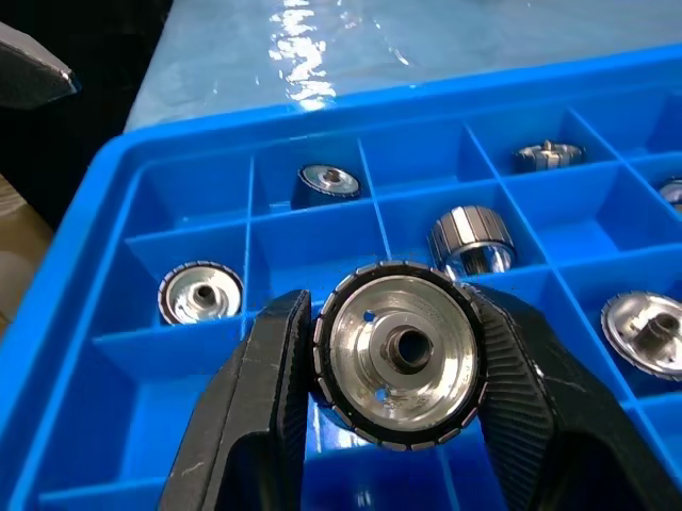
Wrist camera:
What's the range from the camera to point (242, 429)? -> approx. 60 millimetres
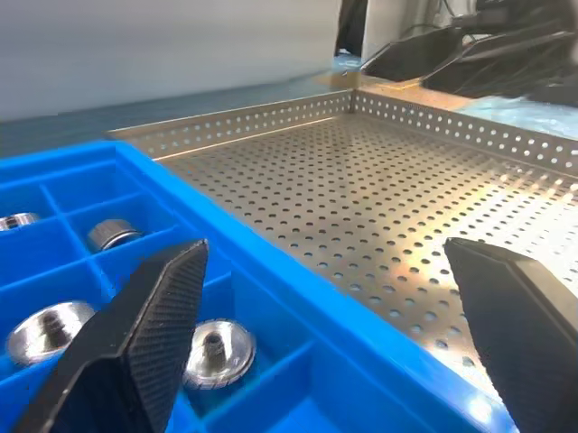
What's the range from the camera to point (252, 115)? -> approx. 491 millimetres
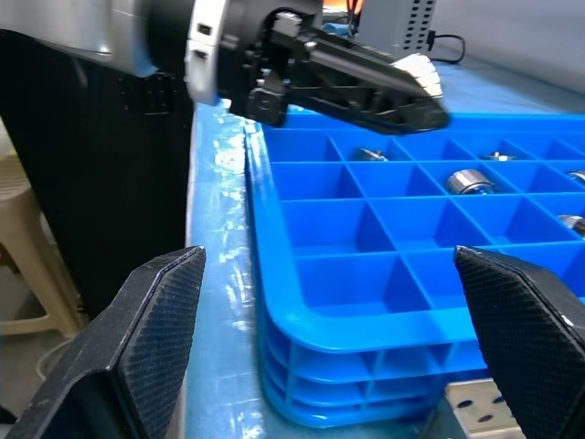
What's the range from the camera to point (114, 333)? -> approx. 62 millimetres
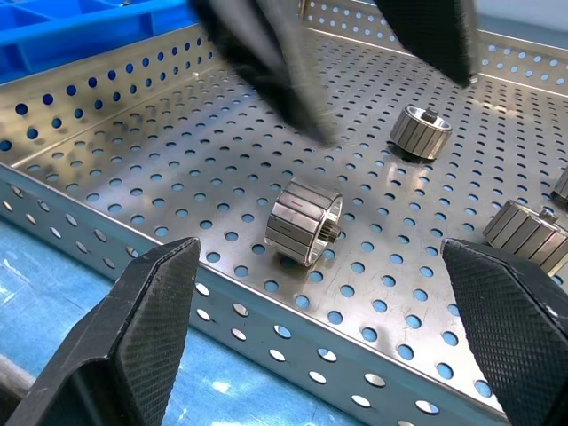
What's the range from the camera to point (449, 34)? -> approx. 108 millimetres
